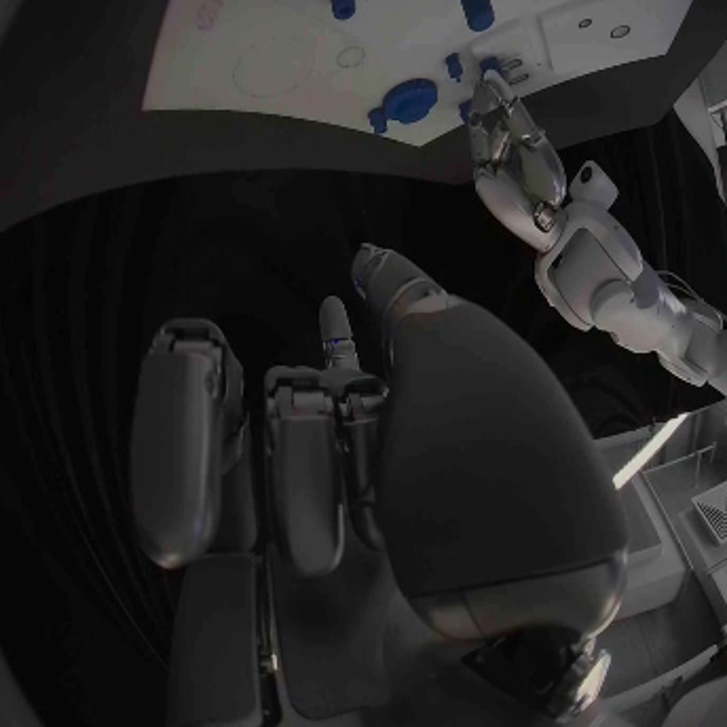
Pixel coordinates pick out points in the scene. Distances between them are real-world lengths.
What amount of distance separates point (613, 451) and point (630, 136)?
2.049m

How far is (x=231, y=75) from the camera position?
155 millimetres

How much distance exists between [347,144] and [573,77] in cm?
31.5

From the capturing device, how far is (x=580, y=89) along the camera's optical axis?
24.9 cm

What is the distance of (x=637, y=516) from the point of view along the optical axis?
162.4 cm

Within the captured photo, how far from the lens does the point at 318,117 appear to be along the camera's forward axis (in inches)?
9.95

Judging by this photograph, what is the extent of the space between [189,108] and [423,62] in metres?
0.207

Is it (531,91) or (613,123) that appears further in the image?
(613,123)

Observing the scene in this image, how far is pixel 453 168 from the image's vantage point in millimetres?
590

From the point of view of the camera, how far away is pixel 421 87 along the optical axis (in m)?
0.227

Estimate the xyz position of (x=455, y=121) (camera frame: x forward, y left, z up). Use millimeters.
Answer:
(338, -126, 285)

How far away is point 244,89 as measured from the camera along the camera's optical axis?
0.577 feet

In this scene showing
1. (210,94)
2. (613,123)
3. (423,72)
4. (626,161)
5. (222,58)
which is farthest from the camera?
(626,161)

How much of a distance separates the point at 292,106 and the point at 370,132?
130mm

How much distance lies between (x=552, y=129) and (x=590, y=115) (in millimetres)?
86

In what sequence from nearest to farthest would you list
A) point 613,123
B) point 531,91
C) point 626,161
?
1. point 531,91
2. point 613,123
3. point 626,161

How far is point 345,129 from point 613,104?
476 millimetres

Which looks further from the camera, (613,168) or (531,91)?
(613,168)

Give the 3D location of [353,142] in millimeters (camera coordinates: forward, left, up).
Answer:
(344, 21, 242)

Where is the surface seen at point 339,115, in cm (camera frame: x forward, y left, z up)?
(26.1, 3.4, 21.3)

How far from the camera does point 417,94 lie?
233mm

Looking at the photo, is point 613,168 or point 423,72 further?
point 613,168

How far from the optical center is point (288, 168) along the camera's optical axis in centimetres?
35.4
